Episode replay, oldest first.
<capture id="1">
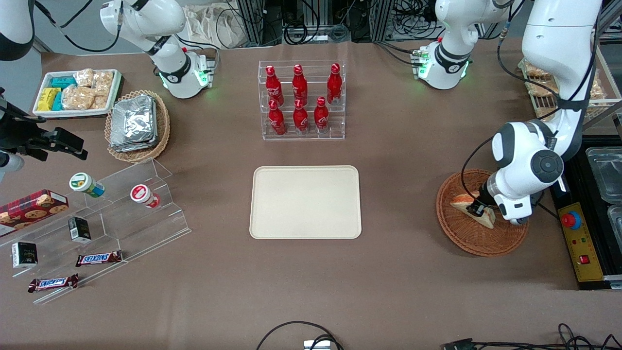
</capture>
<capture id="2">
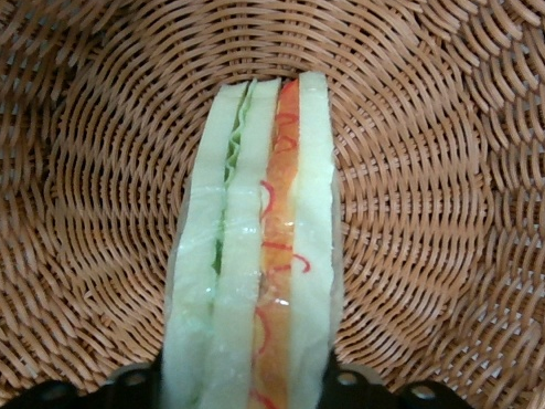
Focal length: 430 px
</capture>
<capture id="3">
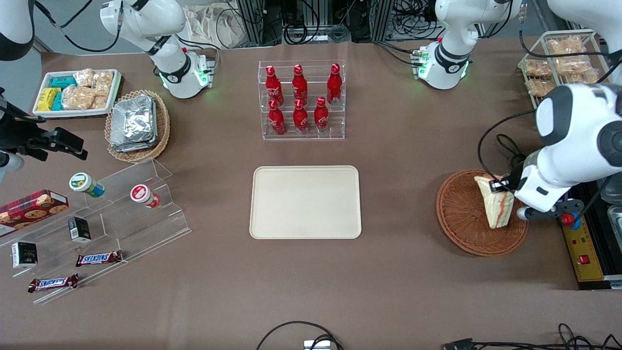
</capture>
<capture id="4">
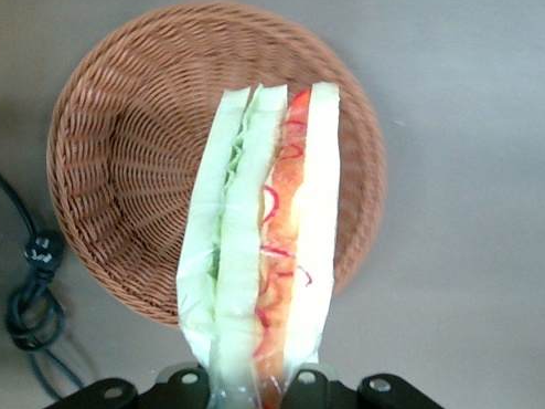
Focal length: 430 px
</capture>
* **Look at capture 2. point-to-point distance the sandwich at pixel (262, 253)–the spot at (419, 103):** 112 mm.
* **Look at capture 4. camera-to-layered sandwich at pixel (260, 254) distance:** 133 mm.
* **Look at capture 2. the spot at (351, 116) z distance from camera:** 195 mm.
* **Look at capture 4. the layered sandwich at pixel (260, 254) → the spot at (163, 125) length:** 295 mm.
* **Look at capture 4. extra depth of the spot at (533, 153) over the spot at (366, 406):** 295 mm.
